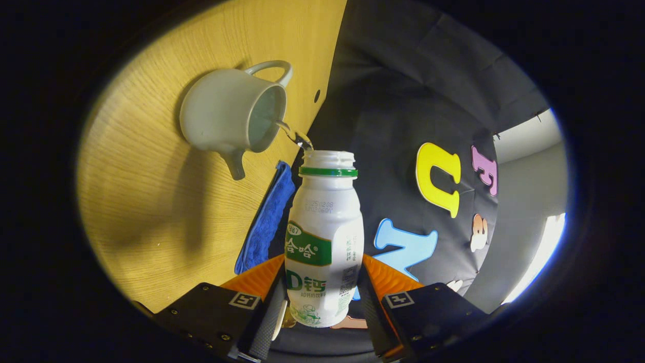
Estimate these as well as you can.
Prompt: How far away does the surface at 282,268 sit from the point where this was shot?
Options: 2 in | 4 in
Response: 4 in

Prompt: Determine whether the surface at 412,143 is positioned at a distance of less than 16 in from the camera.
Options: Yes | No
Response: No

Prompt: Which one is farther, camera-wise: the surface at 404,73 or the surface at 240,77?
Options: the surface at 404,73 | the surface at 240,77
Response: the surface at 404,73

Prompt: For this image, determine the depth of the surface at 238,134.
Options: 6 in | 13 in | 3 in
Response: 3 in

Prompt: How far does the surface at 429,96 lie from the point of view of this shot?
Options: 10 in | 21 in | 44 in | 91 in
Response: 21 in

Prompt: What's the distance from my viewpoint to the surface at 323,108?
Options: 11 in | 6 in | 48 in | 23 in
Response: 23 in

